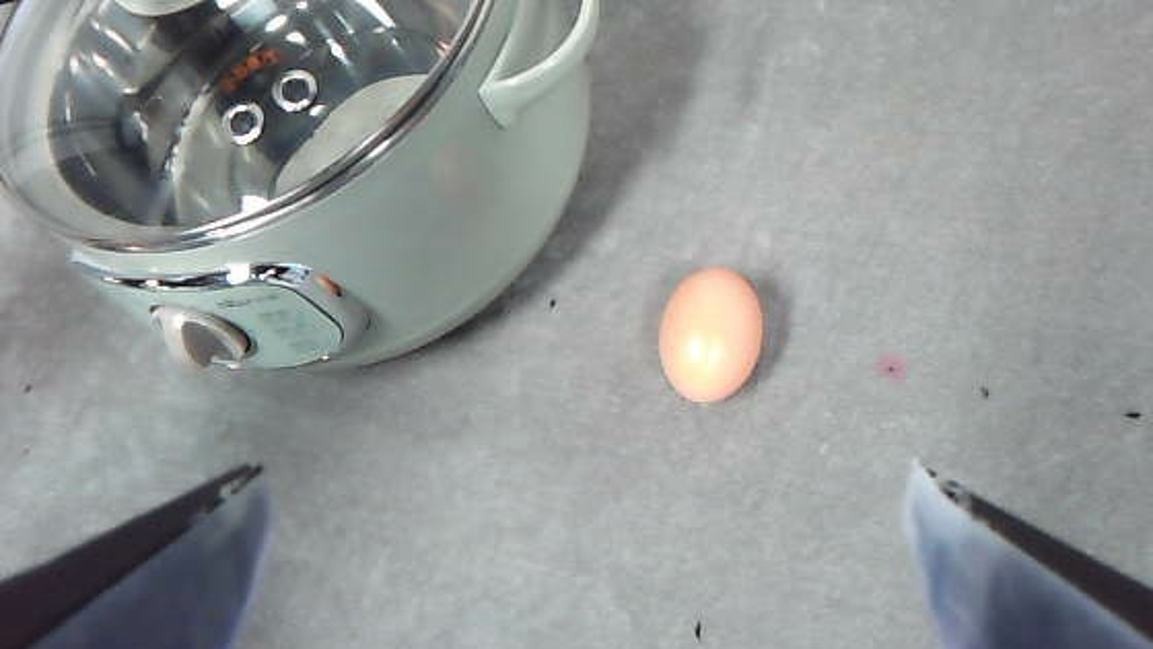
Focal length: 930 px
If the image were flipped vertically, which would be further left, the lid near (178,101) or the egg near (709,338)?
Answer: the lid
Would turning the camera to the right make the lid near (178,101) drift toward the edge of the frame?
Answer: yes
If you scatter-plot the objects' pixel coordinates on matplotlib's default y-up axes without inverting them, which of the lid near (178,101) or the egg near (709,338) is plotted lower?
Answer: the lid
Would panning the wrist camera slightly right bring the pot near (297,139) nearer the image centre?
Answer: no
